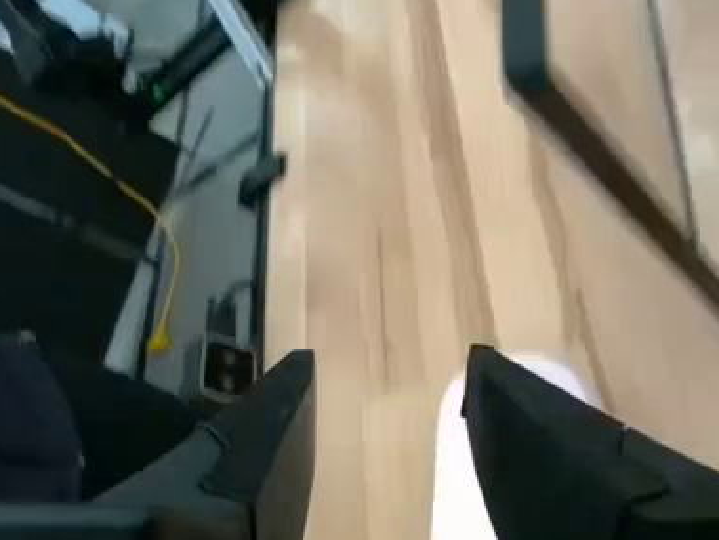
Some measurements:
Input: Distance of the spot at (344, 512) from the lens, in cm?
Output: 34.4 cm, roughly.
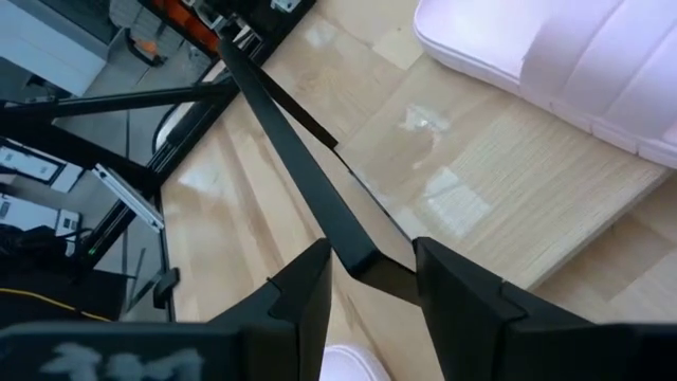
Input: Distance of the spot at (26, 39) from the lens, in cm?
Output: 362.6 cm, roughly.
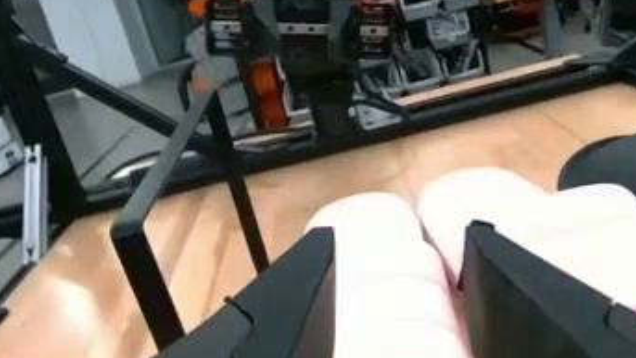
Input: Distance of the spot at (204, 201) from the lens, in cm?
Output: 72.9 cm, roughly.
